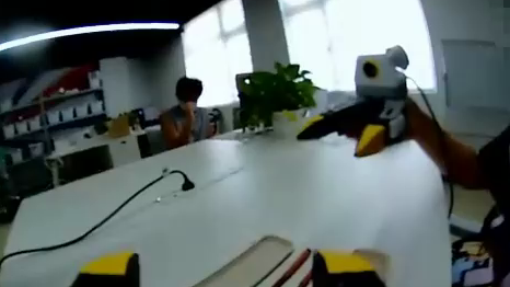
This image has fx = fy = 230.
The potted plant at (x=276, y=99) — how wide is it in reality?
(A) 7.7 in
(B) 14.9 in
B
